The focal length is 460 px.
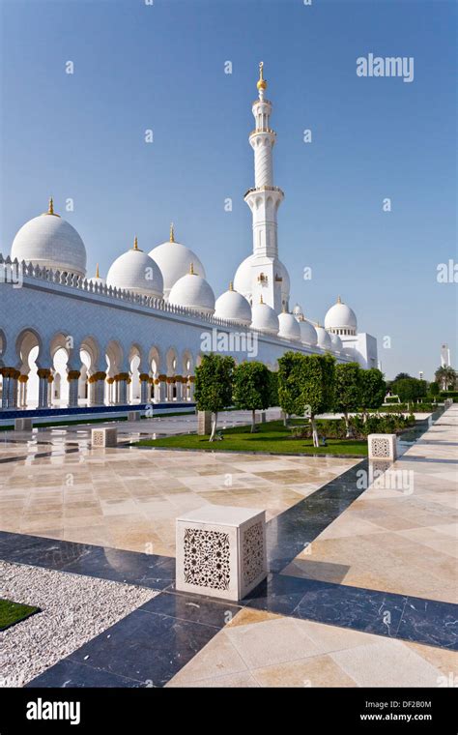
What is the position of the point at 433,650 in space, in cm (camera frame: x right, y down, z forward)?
(117, 161, 260)

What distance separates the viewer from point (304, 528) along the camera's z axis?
495 centimetres

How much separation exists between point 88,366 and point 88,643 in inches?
1336

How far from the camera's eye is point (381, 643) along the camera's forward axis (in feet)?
8.77

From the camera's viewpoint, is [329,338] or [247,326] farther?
[329,338]

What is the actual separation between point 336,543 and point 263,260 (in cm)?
4093

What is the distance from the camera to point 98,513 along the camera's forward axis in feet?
18.4

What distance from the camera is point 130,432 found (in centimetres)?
1628

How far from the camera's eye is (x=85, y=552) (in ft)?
14.1

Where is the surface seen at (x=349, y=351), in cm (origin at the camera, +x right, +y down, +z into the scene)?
(1646, -218, 6231)

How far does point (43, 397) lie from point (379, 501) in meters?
18.9

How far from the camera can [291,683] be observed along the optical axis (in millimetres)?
2307

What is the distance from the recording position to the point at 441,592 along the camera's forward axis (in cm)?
335

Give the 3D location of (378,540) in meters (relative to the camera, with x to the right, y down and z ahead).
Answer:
(1.48, 1.71, 4.51)

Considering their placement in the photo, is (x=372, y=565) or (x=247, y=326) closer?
(x=372, y=565)

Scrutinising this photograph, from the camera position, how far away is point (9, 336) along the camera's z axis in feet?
64.5

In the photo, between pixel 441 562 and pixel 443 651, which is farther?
pixel 441 562

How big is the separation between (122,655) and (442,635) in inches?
74.9

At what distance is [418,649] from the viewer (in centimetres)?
262

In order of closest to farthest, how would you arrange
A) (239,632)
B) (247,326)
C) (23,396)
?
(239,632) → (23,396) → (247,326)

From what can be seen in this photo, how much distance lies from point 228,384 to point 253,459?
4.22m

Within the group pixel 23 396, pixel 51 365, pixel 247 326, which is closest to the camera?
pixel 51 365

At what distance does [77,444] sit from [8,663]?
35.5 feet
